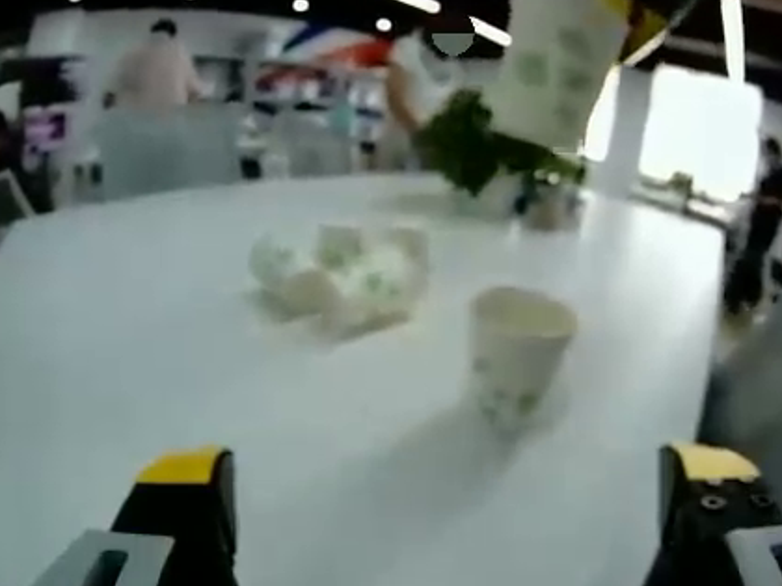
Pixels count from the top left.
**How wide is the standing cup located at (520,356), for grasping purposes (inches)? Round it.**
2 in

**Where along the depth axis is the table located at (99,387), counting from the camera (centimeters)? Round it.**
23 cm

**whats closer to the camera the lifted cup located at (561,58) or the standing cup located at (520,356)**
the lifted cup

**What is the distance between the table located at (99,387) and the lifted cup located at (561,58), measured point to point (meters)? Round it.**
0.39 m

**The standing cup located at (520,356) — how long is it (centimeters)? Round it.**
9 cm

